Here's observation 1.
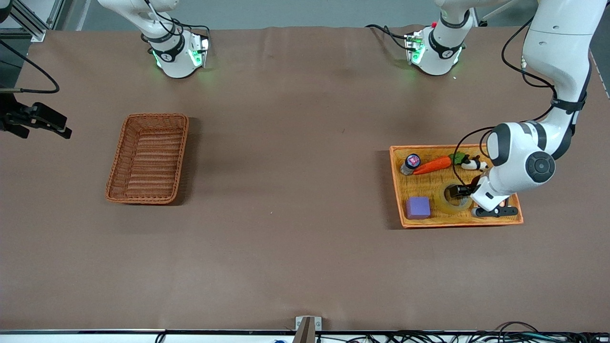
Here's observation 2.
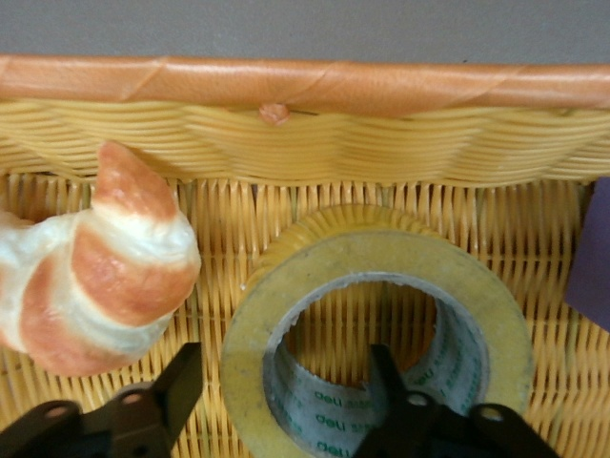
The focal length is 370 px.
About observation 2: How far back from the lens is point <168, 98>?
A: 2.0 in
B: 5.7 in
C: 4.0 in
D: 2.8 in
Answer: C
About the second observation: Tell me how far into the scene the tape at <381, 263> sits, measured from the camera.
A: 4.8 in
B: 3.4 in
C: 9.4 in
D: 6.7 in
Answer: A
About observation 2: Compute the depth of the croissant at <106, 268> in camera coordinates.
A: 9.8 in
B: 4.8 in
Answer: B
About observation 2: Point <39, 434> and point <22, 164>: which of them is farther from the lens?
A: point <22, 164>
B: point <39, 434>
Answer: A
